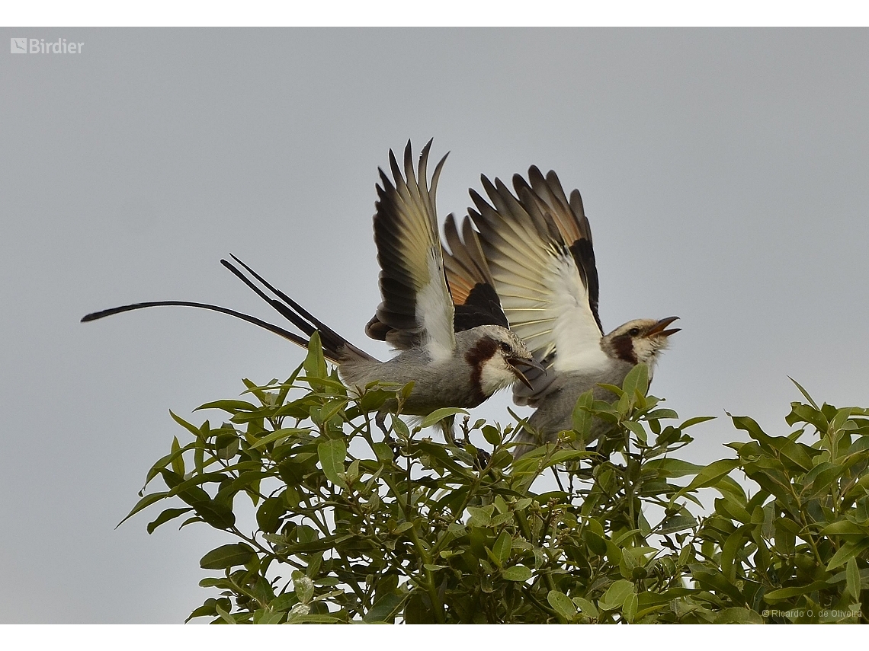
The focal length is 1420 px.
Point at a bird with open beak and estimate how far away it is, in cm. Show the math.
Pixel: (402, 311)
Edge pixels: (221, 262), (540, 370)
Apparent size = sqrt((540 - 221)^2 + (370 - 262)^2) = 337 px
True size ≈ 21.0 cm
Depth = focal length * true size / apparent size = 1420 * 21.0 / 337 = 88.5 cm
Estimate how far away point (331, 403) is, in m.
0.612
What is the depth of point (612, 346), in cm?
107.6
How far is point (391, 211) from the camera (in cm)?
84.1
